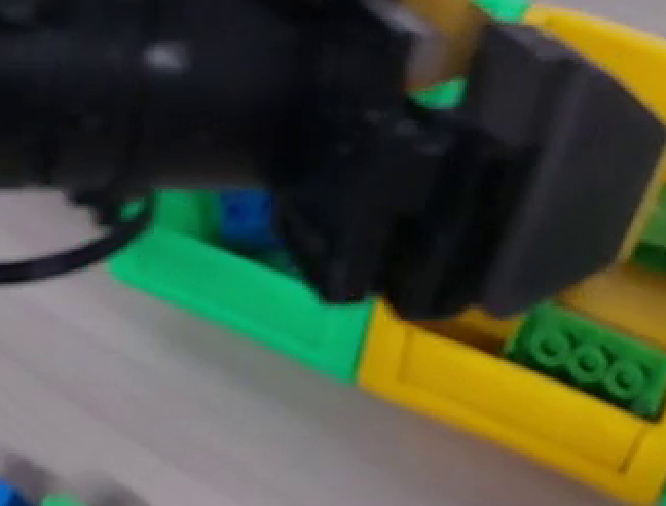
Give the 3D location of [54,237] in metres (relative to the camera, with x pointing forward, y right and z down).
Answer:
(0.414, -0.139, -0.007)

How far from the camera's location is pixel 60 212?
1.389 ft

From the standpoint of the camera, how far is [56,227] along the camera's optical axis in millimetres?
418

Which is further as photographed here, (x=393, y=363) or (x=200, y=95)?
(x=393, y=363)

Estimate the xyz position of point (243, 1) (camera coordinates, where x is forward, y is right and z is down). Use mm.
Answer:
(160, -17, -48)

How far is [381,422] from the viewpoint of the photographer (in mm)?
341

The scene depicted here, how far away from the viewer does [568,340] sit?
331mm

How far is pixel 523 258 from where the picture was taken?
0.174 m

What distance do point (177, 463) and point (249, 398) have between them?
4.1 centimetres

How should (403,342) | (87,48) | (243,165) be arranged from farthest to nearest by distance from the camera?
1. (403,342)
2. (243,165)
3. (87,48)

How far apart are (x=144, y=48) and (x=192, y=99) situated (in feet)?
0.044

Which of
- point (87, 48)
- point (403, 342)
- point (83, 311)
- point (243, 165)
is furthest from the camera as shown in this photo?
point (83, 311)

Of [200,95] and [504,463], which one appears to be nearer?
[200,95]

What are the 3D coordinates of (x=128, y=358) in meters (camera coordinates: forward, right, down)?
(0.369, -0.090, 0.047)

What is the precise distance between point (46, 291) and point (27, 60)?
0.271 meters

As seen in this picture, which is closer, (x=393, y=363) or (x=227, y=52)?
(x=227, y=52)

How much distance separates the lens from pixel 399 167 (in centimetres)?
16.2

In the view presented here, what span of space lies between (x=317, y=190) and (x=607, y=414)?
0.161m

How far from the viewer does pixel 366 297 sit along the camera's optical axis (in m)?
0.177

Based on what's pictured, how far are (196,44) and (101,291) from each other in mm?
258

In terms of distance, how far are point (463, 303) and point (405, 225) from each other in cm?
2.1

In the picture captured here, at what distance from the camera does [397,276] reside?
0.582 ft

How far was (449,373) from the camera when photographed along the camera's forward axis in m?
0.303
